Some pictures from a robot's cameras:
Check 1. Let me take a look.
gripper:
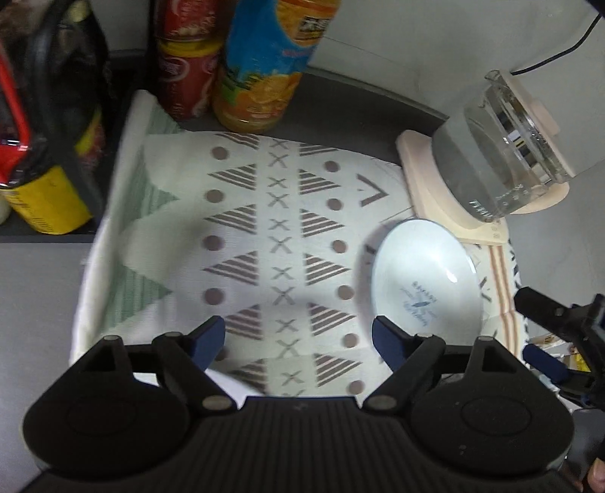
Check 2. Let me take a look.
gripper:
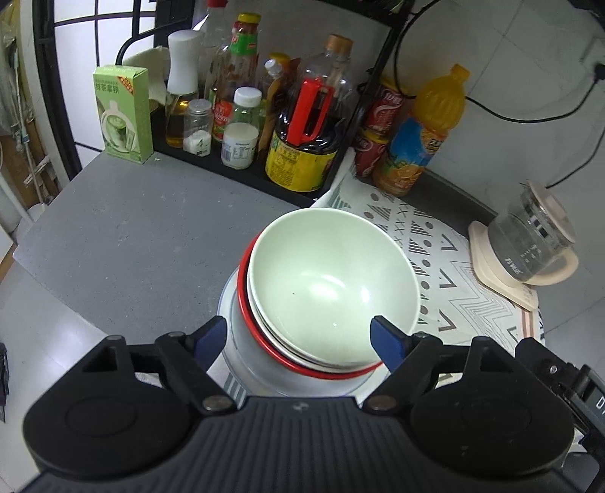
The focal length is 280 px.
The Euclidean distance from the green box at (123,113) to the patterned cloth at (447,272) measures 58.2 centimeters.
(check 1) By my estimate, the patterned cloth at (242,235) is 24.1 centimeters from the camera.
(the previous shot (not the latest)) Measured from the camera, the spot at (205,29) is 16.9 centimeters away.
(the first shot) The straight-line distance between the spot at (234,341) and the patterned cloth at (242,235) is 9.1 centimeters.
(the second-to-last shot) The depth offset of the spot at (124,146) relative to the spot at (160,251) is -4.6 centimeters.
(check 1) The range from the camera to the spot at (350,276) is 26.6 centimeters.
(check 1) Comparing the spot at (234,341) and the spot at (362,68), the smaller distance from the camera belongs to the spot at (234,341).
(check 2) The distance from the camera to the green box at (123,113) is 32.1 centimeters.
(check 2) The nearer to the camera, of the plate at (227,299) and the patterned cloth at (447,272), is the plate.
